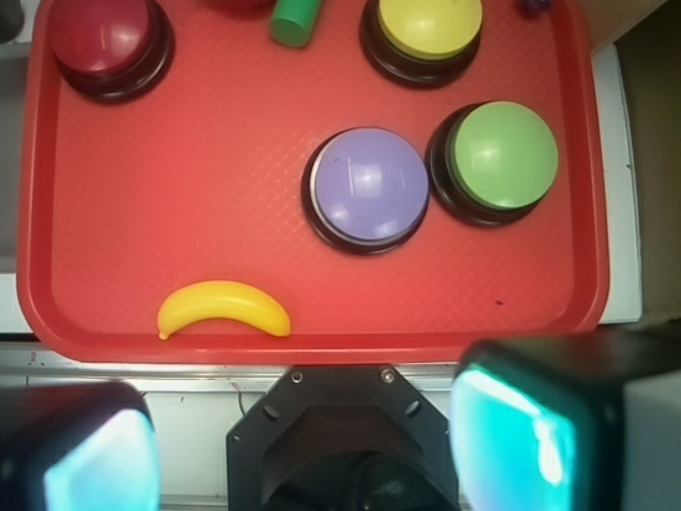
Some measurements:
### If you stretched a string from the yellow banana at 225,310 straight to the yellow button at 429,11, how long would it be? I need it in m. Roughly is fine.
0.23

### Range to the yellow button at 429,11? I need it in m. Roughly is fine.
0.26

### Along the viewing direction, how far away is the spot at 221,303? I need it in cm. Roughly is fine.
25

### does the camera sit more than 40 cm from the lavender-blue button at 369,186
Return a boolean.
False

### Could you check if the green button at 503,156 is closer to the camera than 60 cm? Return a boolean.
True

